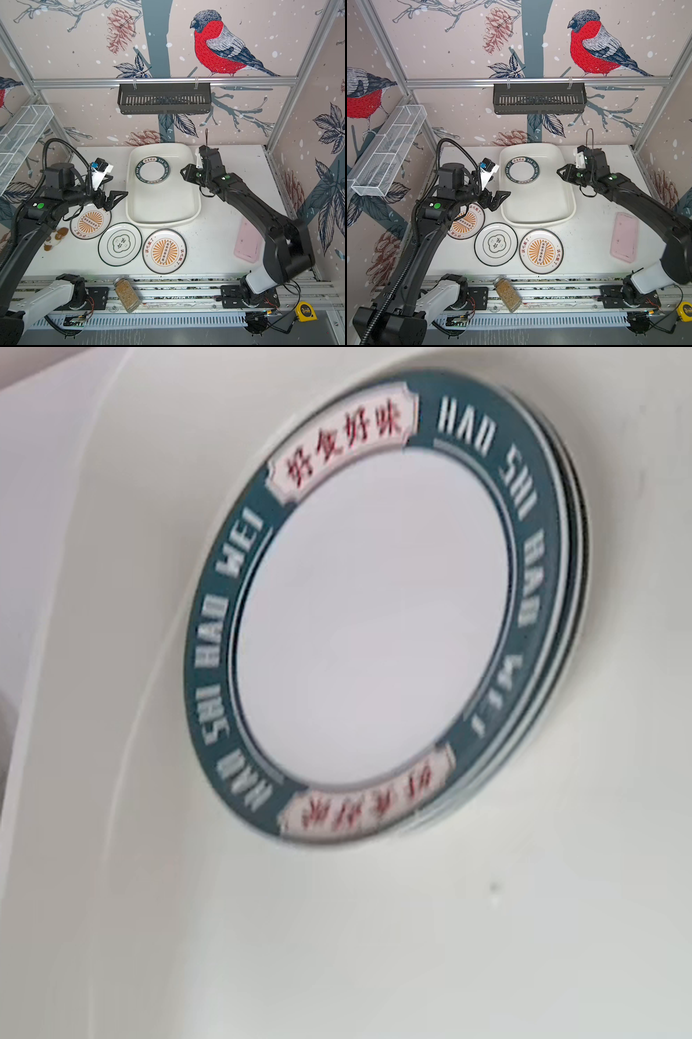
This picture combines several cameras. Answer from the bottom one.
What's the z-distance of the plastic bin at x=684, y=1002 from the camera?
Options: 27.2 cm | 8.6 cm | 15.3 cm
27.2 cm
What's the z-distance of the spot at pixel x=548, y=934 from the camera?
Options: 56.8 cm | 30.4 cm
30.4 cm
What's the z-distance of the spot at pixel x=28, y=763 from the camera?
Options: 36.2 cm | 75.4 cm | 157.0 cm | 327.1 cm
36.2 cm
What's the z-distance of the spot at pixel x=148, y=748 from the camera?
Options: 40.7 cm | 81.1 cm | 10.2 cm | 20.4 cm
40.7 cm
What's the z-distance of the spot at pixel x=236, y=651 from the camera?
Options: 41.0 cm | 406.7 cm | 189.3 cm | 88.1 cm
41.0 cm
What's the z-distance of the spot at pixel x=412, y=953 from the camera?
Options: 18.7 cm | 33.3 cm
33.3 cm
